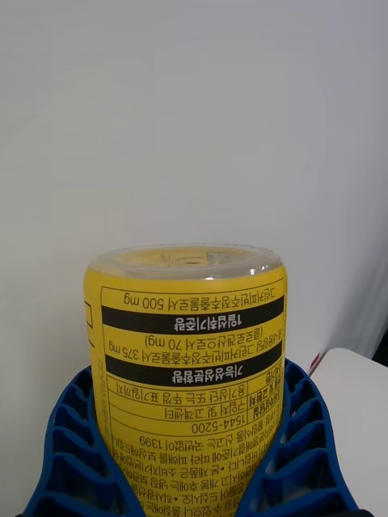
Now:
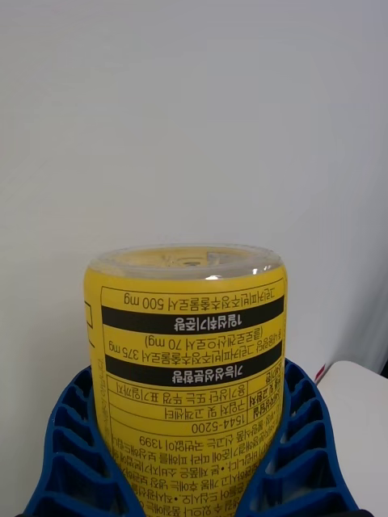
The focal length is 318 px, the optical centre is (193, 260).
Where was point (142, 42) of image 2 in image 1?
[111, 118]
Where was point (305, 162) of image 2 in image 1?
[287, 181]
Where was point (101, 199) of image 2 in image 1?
[84, 267]
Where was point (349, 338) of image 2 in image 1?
[342, 326]
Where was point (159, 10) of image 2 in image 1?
[125, 85]
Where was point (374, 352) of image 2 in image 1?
[369, 333]
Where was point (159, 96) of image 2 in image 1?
[132, 162]
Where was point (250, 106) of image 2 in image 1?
[226, 144]
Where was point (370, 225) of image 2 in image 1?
[359, 220]
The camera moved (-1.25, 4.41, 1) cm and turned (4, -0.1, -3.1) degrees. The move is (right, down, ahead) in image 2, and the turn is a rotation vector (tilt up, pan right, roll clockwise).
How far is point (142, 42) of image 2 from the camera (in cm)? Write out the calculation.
Same point in image 1: (111, 118)
Lens distortion: small
Without the rotation = (111, 118) rotated by (-4, 0.1, 3.1) degrees = (121, 140)
Shift in y = 140 - 42 = 98 px
Pixels from centre = 140 - 260 = -120 px
Depth = (focal length · move down - pixels from centre · move ahead) / shift = (318 · 4.41 - (-120) · 1) / 98 = (1402.38 - (-120)) / 98 = 1522.38 / 98 = 15.5 cm
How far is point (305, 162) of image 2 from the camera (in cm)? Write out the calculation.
Same point in image 1: (287, 181)
Lens distortion: small
Without the rotation = (287, 181) rotated by (-4, 0.1, 3.1) degrees = (290, 209)
Shift in y = 209 - 162 = 47 px
Pixels from centre = 209 - 260 = -51 px
Depth = (focal length · move down - pixels from centre · move ahead) / shift = (318 · 4.41 - (-51) · 1) / 47 = (1402.38 - (-51)) / 47 = 1453.38 / 47 = 30.9 cm
